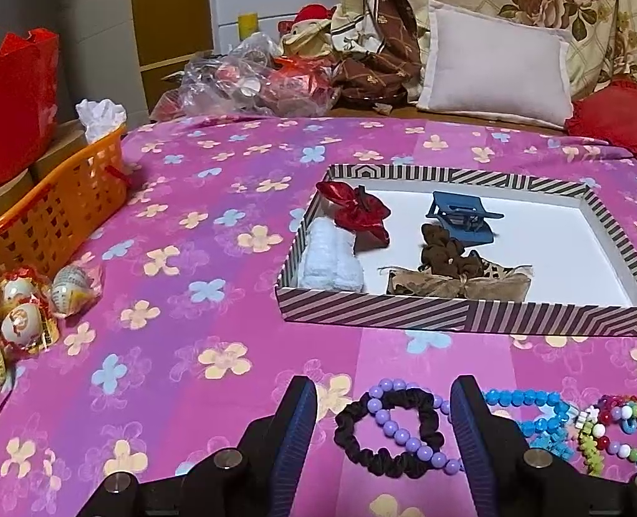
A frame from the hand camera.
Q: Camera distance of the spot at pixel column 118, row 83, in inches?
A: 51.0 inches.
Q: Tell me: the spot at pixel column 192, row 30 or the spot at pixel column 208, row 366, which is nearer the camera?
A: The spot at pixel column 208, row 366.
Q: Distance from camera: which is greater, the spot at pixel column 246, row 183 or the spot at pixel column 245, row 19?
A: The spot at pixel column 245, row 19.
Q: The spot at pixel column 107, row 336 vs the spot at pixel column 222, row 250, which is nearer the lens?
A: The spot at pixel column 107, row 336.
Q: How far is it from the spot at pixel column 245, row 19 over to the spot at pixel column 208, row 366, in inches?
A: 44.4 inches.
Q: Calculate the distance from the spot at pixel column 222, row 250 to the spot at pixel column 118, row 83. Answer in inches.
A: 53.7 inches.
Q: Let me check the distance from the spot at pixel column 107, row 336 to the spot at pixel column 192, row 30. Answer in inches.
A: 46.9 inches.
